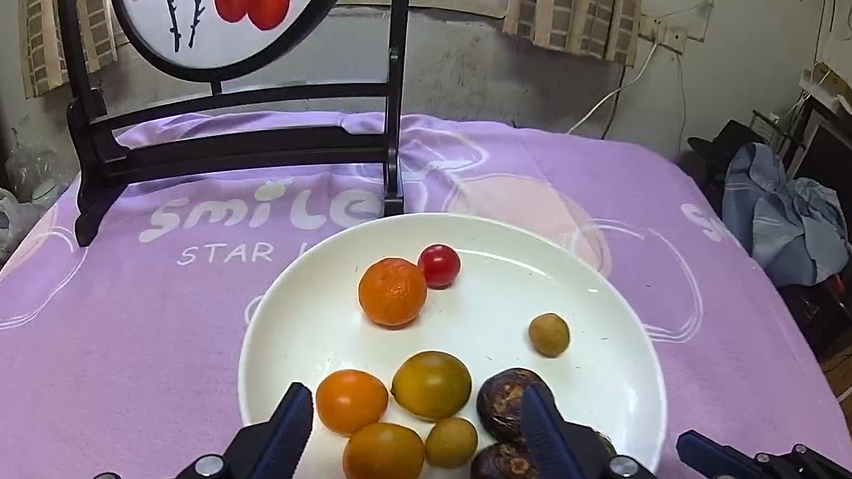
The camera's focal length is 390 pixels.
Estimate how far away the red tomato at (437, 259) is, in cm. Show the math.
Real span ≈ 3.0 cm
Opposite edges: (431, 245), (449, 284)
Span in pixels = √((449 − 431)² + (284 − 245)²) = 43 px
Distance = focal length × real span / span in pixels = 390 × 3.0 / 43 = 27.2 cm
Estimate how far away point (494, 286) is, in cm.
28.6
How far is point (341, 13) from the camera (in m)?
0.728
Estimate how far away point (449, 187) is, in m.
0.375
